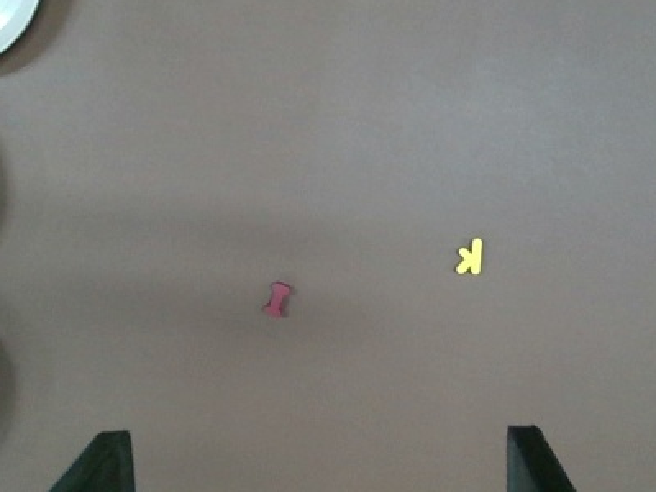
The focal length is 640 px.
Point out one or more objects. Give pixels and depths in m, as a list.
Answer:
- dark red letter (276, 299): 0.615 m

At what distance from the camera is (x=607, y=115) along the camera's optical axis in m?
0.570

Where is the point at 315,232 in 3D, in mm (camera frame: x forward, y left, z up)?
(608, 11, 14)

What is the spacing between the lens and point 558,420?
0.610 m

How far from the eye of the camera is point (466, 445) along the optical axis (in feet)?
2.036

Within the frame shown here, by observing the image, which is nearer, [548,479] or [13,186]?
[548,479]

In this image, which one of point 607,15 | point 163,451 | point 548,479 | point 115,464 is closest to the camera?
point 548,479

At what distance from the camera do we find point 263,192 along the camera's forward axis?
609mm

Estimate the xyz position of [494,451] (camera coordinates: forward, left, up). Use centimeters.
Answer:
(61.9, -16.2, -19.9)

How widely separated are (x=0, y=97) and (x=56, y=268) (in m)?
0.174

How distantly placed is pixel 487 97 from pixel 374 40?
119mm

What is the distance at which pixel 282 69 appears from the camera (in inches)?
23.33

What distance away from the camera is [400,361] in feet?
2.020

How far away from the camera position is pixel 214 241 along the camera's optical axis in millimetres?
619

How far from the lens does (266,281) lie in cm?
61.9

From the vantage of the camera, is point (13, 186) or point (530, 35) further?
point (13, 186)

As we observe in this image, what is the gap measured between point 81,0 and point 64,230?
0.221 m

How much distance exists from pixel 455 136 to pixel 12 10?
0.436 m
